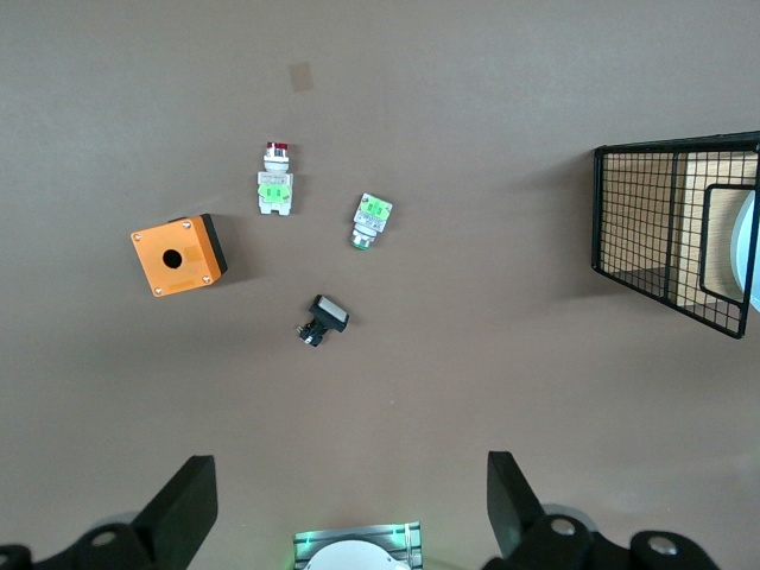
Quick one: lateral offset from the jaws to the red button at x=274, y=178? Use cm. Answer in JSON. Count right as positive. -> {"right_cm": -11.6}
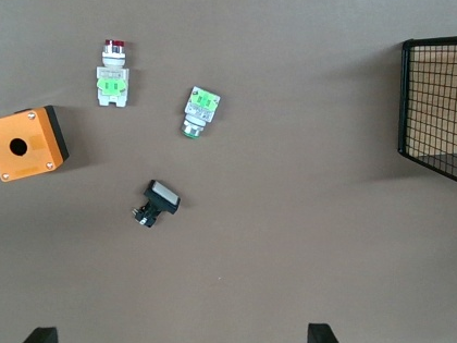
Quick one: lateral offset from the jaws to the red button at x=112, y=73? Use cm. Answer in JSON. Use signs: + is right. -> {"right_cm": -11.7}
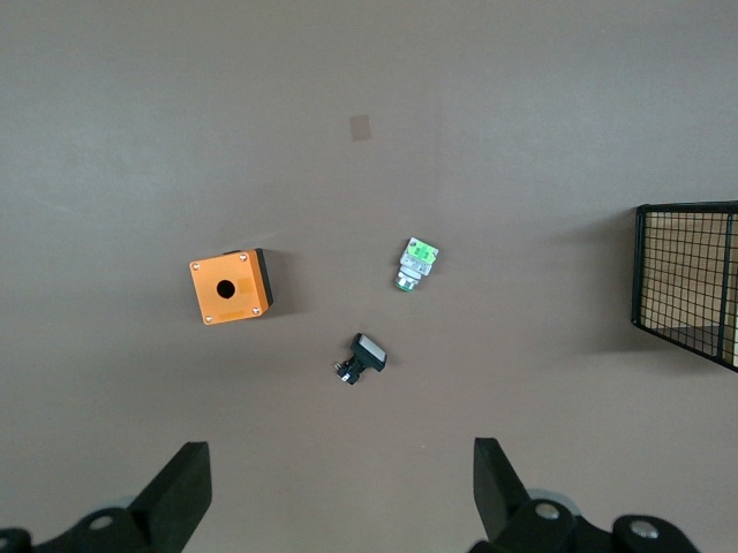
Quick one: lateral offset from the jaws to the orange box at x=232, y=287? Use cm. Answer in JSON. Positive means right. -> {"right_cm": -15.7}
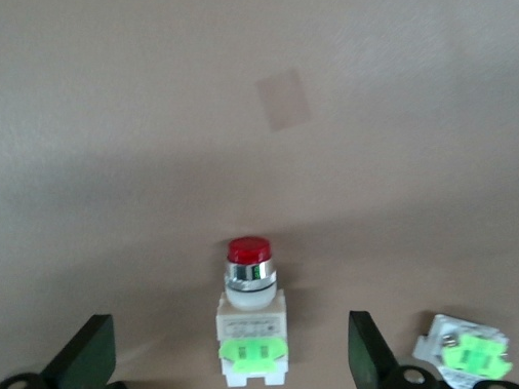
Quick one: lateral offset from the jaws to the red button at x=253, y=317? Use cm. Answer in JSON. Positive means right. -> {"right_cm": 0.8}
